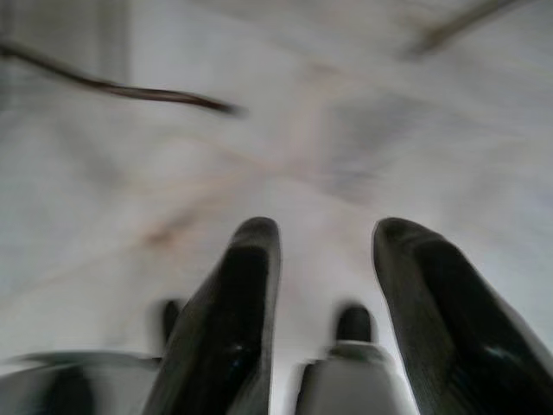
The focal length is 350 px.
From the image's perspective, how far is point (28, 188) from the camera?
31.81 inches

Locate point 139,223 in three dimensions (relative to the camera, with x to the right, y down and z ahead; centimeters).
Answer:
(-29.7, 3.9, 74.7)

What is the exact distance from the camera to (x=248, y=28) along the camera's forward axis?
0.815 m

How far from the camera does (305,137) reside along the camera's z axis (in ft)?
2.454

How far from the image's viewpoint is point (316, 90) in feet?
2.523

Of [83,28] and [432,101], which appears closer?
[432,101]

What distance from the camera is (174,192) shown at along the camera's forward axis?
74.9cm

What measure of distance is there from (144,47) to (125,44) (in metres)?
0.054

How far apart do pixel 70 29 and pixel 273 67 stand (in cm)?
53.7

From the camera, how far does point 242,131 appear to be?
0.762 meters

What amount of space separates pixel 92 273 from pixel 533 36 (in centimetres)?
108.1

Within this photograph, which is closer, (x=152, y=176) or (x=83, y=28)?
(x=152, y=176)

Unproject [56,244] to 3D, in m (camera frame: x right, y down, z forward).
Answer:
(-0.491, 0.086, 0.770)

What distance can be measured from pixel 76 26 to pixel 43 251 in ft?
1.842

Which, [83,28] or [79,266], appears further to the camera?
[83,28]

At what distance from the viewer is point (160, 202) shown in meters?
0.749

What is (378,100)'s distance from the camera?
75.2cm

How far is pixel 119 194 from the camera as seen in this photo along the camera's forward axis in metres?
0.769

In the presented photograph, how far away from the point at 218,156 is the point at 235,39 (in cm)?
29.0

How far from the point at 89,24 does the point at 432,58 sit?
82.8 cm

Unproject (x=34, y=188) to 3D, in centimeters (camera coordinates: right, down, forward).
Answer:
(-56.7, -4.0, 80.5)
